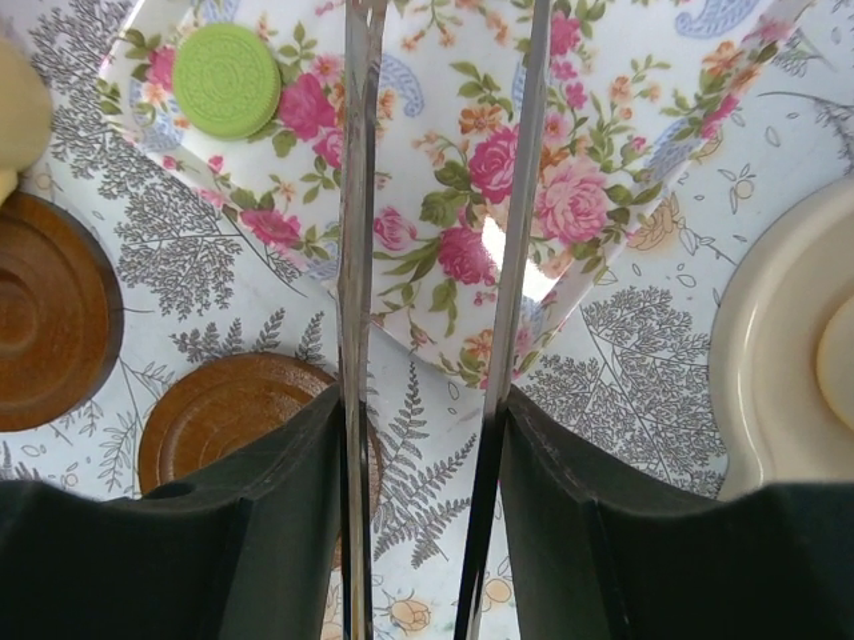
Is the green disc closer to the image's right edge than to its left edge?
no
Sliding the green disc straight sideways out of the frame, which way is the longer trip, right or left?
right
